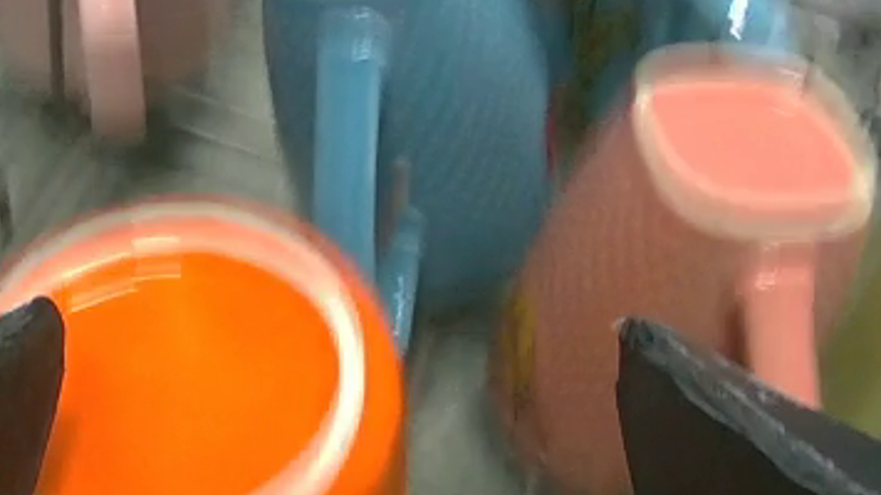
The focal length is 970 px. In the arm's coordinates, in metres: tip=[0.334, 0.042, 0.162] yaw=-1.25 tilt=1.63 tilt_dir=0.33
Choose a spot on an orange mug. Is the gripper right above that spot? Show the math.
Orange mug: at (221, 486)
Spot straight below the gripper: (312, 400)
Offset right in the image: about -0.013 m
Offset up in the image: about -0.016 m
Image right, in the arm's axes = (cos(yaw), sin(yaw)) = (cos(-1.25), sin(-1.25)) = (0.315, -0.949)
Image up, in the arm's axes = (-sin(yaw), cos(yaw)) = (0.949, 0.315)
Move = offset right * image right + offset up * image up = -0.013 * (0.315, -0.949) + (-0.016) * (0.949, 0.315) = (-0.019, 0.007) m
Target = tip + move = (0.334, 0.042) + (-0.019, 0.007) = (0.315, 0.049) m
Distance to move = sqrt((-0.019)^2 + 0.007^2) = 0.02025 m
Lined up (within 0.02 m)? 0.02025 >= 0.02, so no
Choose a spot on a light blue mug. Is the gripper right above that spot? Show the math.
Light blue mug: at (409, 75)
Spot straight below the gripper: (312, 400)
Offset right in the image: about 0.018 m
Offset up in the image: about 0.093 m
Image right, in the arm's axes = (cos(yaw), sin(yaw)) = (cos(-1.25), sin(-1.25)) = (0.315, -0.949)
Image up, in the arm's axes = (-sin(yaw), cos(yaw)) = (0.949, 0.315)
Move = offset right * image right + offset up * image up = 0.018 * (0.315, -0.949) + 0.093 * (0.949, 0.315) = (0.094, 0.012) m
Target = tip + move = (0.334, 0.042) + (0.094, 0.012) = (0.428, 0.054) m
Distance to move = sqrt(0.094^2 + 0.012^2) = 0.095 m
Lined up (within 0.02 m)? 0.095 >= 0.02, so no
